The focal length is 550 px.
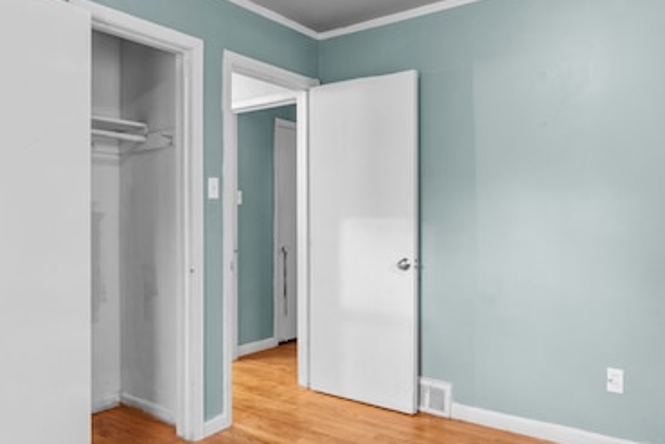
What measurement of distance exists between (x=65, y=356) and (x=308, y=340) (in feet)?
6.31

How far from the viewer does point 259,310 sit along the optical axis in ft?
16.7

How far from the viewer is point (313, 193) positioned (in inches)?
151

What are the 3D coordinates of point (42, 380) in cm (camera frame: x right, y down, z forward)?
(-117, 64, 214)

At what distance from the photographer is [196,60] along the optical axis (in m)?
2.97

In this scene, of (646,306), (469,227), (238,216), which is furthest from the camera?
(238,216)

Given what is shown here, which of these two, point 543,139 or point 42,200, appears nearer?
point 42,200

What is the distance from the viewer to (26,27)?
2.07 meters

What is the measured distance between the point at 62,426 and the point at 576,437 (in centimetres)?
256

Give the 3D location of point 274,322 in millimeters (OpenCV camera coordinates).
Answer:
(-569, 966, 5226)

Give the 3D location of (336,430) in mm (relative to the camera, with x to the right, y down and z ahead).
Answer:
(19, 1200, 3149)

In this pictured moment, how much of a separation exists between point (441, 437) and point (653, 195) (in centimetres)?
167

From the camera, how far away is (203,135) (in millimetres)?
3013

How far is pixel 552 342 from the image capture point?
3.08 m

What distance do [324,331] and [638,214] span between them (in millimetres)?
2018

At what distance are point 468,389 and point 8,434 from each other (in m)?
2.45

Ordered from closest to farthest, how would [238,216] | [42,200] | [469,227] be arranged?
[42,200]
[469,227]
[238,216]

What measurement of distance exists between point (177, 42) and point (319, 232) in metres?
1.57

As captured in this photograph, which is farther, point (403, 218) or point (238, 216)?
point (238, 216)

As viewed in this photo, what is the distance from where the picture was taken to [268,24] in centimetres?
352

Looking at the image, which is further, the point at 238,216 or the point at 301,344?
the point at 238,216

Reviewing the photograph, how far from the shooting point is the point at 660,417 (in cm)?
279

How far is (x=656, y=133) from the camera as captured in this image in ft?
9.17
